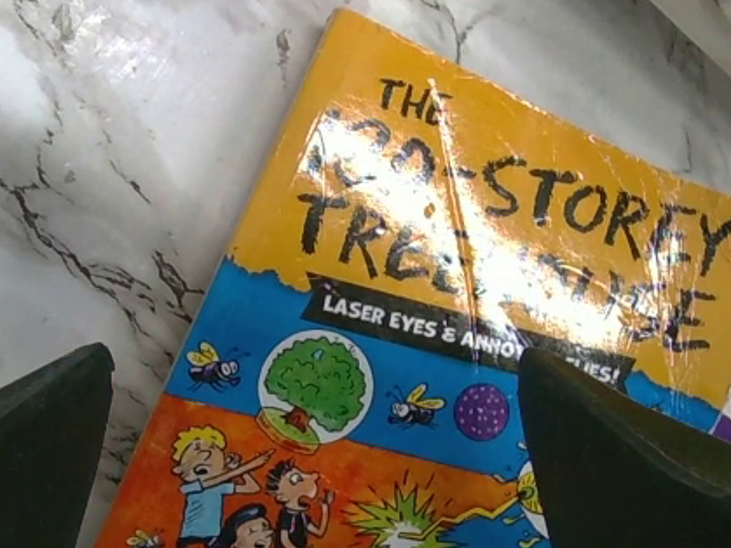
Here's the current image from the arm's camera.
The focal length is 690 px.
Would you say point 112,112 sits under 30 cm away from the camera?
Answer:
yes
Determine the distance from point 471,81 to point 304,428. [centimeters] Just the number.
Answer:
9.7
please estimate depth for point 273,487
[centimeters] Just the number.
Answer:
16.8
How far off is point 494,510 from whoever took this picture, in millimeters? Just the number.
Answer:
174
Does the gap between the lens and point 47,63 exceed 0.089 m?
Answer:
yes
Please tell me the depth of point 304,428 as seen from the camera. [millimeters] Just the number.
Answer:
169
